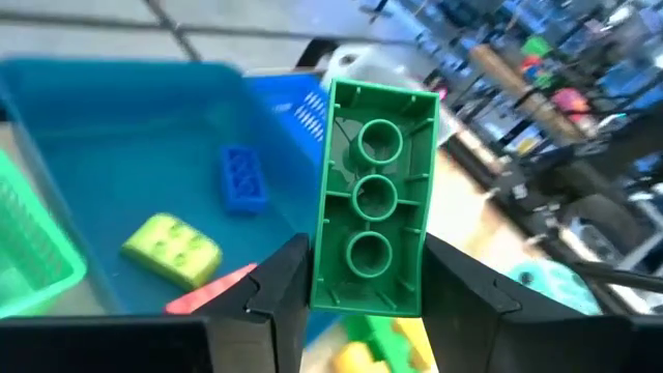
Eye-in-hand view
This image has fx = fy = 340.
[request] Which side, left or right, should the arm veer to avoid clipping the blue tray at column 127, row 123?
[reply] right
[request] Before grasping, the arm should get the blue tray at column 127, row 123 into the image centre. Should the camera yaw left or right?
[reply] left
